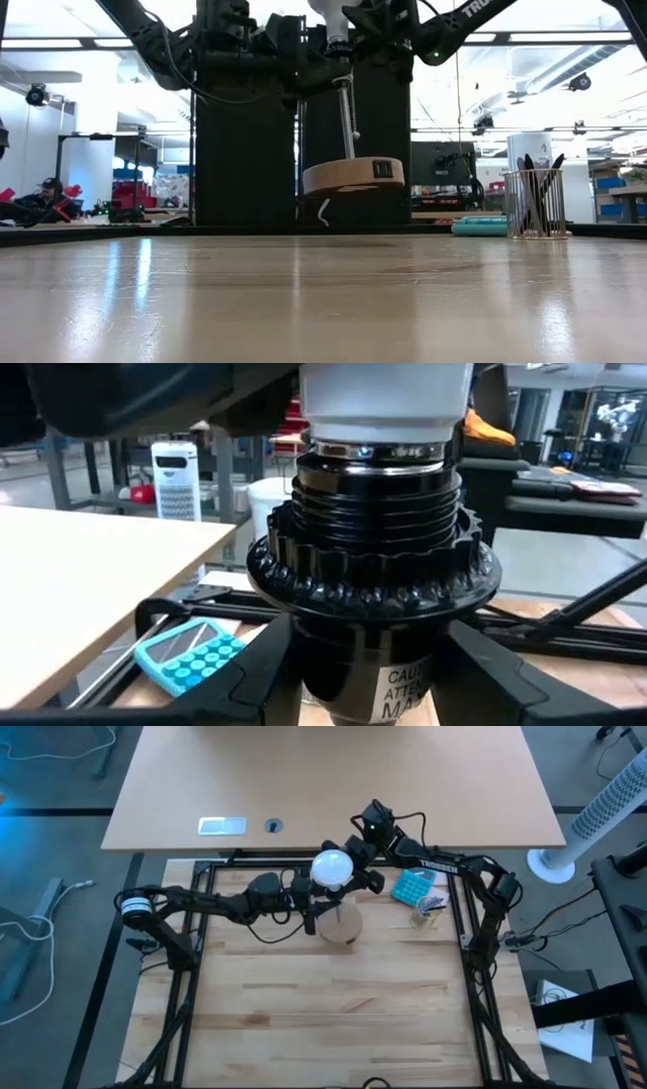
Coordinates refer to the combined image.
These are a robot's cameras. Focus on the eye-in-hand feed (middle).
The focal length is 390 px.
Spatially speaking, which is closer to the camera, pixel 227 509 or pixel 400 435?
pixel 400 435

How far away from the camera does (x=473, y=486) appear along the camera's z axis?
0.833 metres

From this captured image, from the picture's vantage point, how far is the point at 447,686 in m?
0.082

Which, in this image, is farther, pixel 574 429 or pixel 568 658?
pixel 574 429

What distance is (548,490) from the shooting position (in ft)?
2.822

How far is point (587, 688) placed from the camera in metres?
0.469

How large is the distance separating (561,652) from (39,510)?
1.261m

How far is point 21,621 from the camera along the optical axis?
1.783 ft

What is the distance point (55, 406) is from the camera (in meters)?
0.069

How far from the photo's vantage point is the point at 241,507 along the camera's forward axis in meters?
2.621

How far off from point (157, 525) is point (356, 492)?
1024mm

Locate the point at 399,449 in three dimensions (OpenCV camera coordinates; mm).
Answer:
(14, -18, 73)

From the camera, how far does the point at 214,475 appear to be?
261.9 cm

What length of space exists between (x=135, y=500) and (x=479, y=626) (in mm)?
2658

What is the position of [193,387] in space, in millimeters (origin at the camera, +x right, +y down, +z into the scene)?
(-21, -26, 65)

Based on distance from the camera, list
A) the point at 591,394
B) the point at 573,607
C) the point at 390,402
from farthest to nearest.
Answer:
the point at 591,394 > the point at 573,607 > the point at 390,402

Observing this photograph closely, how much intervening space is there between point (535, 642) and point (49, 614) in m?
0.698
